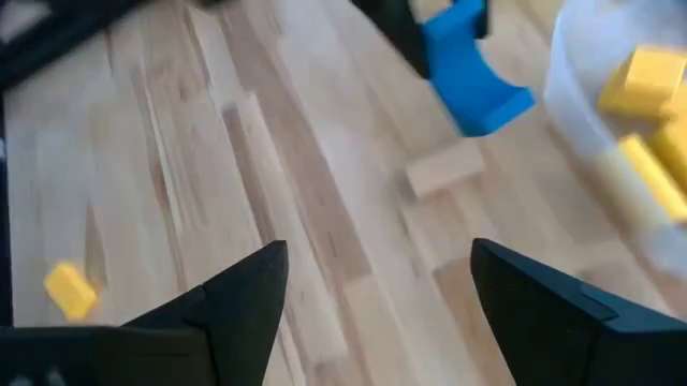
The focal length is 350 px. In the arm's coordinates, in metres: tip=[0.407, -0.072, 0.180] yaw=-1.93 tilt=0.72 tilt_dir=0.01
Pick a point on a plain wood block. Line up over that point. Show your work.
Plain wood block: at (446, 169)
Going straight down, the gripper lands at: (431, 283)
Gap right in the image ≈ 0.018 m
Gap up in the image ≈ 0.090 m
Image right, in the arm's axes = (cos(yaw), sin(yaw)) = (cos(-1.93), sin(-1.93)) = (-0.352, -0.936)
Image up, in the arm's axes = (-sin(yaw), cos(yaw)) = (0.936, -0.352)
Move = gap right × image right + gap up × image up = 0.018 × (-0.352, -0.936) + 0.090 × (0.936, -0.352) = (0.078, -0.049) m
New position = tip + move = (0.407, -0.072) + (0.078, -0.049) = (0.485, -0.121) m
Distance to move = √(0.078² + (-0.049)²) = 0.092 m
Lined up before moving (within 0.02 m)? 0.092 ≥ 0.02, so no
